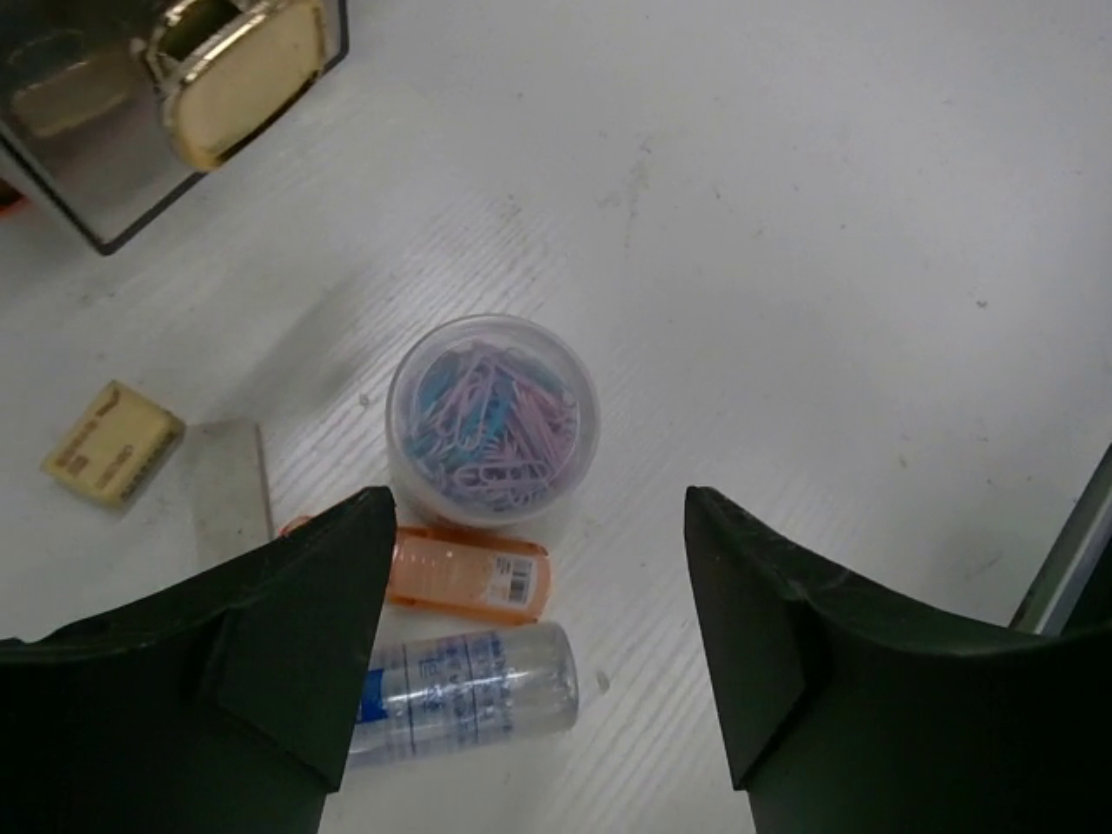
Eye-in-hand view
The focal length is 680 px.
### Please report the distance between the lens and the orange tube seen at column 466, row 574.
1: 32.3 cm
2: 14.1 cm
3: 9.3 cm
4: 21.4 cm
4

### Please report the distance between the lens and the small yellow block seen at column 113, row 445.
1: 19.9 cm
2: 34.9 cm
1

### Grasp planning: width of the small yellow block seen at column 113, row 445?
1: 3.3 cm
2: 2.2 cm
1

